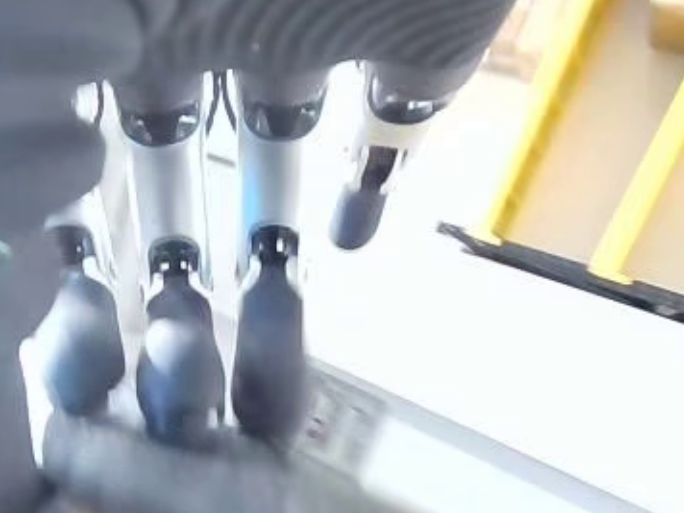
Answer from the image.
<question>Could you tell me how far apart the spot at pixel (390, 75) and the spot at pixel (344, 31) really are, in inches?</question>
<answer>0.8in</answer>
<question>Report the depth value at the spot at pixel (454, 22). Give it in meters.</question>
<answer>0.074m</answer>
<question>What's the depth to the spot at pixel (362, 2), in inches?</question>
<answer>2.7in</answer>
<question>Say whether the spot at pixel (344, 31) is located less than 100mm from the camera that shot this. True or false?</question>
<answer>true</answer>
